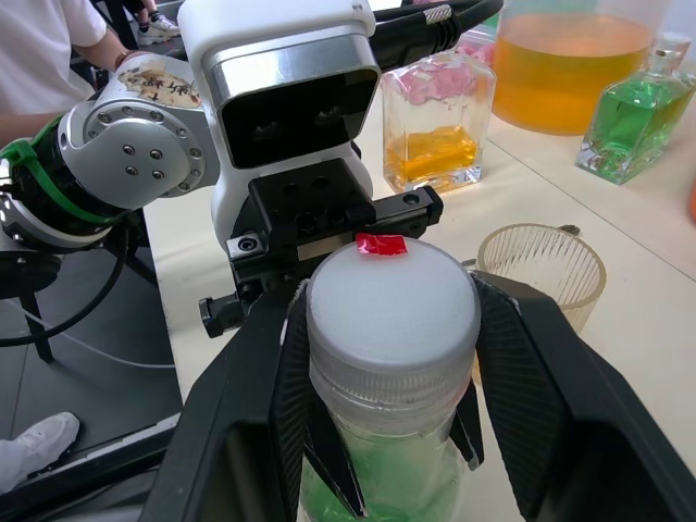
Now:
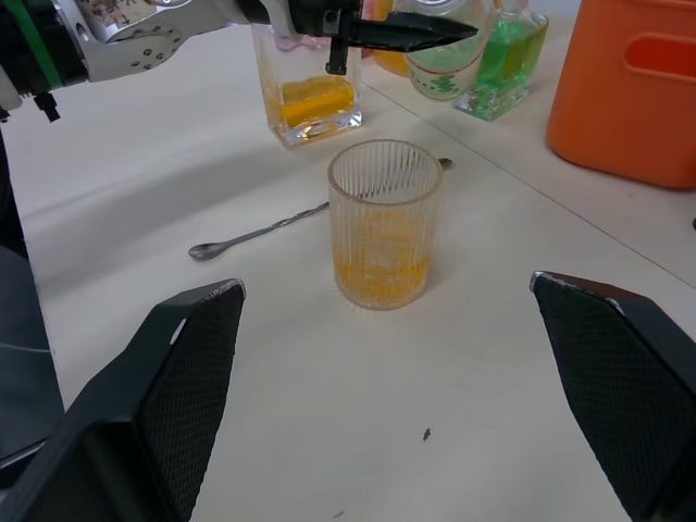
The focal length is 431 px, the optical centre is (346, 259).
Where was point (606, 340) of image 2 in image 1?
on the gripper
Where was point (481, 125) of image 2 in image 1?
[609, 189]
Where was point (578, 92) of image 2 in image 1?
out of view
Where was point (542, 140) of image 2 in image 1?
[683, 209]
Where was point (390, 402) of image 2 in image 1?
hidden
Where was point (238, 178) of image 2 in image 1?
hidden
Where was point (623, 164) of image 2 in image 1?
out of view
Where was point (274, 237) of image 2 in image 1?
hidden
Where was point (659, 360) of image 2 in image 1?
on the gripper
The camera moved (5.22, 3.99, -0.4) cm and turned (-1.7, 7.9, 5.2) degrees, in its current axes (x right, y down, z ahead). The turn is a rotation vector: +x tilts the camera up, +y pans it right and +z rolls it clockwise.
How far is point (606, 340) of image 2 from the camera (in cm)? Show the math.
In image 1: it moves with the camera, so can't triangulate
Estimated depth ~ 7.5 cm
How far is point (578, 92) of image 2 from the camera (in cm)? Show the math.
In image 1: out of view, so can't triangulate
Estimated depth ~ 36.7 cm
